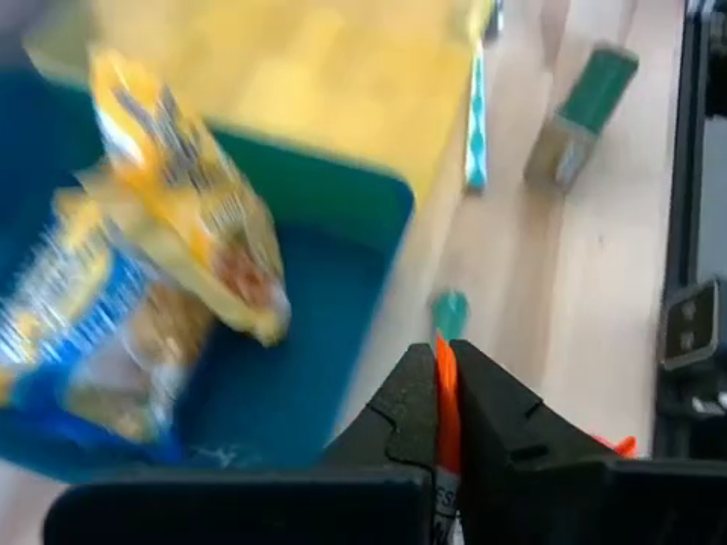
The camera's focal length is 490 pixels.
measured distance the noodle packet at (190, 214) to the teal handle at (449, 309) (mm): 157
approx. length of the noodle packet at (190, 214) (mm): 154
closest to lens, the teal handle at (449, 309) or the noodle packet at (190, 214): noodle packet
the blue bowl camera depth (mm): 295
